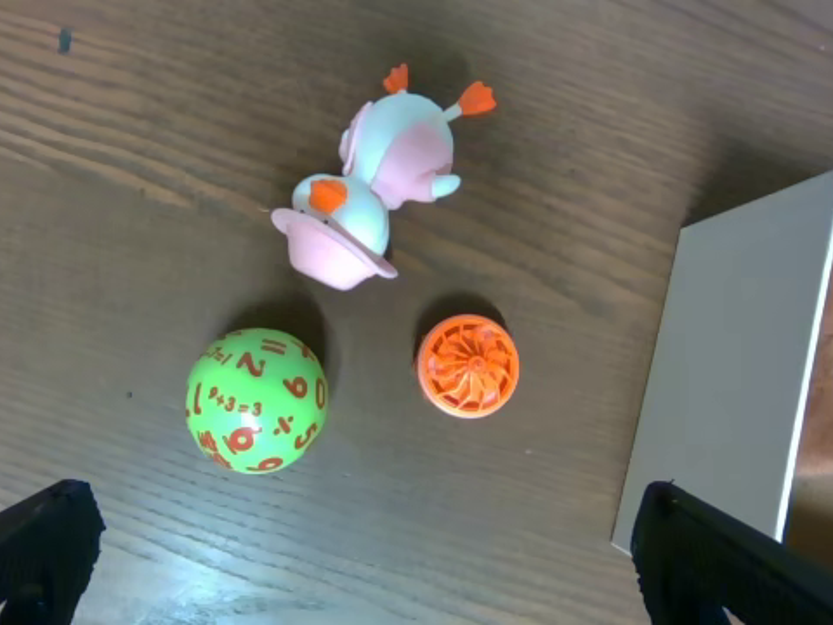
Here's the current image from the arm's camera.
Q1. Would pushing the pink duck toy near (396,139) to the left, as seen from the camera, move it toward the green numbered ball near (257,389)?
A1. yes

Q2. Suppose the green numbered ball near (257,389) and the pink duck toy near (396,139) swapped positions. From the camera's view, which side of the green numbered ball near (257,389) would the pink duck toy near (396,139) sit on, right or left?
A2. left

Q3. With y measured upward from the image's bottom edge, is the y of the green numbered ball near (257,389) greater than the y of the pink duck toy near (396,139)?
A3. no

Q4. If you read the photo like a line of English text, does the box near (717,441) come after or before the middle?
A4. after

